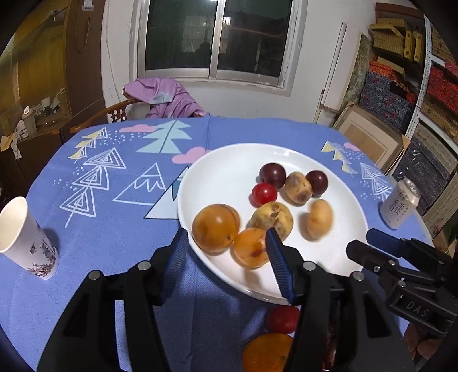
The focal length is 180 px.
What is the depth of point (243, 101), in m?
1.162
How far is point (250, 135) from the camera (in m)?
0.378
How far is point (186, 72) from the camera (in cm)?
105.8
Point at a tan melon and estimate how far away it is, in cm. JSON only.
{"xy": [215, 227], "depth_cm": 14.2}
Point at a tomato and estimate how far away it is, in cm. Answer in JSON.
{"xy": [283, 319], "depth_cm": 11.0}
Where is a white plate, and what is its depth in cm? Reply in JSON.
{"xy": [229, 160], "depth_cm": 27.0}
